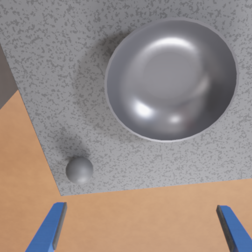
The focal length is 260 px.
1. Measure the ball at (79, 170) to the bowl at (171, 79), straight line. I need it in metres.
0.187 m
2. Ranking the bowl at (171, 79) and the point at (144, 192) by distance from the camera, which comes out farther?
the point at (144, 192)
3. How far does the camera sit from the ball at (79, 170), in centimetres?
38.8 cm
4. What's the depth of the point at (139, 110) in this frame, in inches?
14.1 in
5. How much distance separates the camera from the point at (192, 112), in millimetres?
355 mm
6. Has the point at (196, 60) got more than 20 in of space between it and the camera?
no
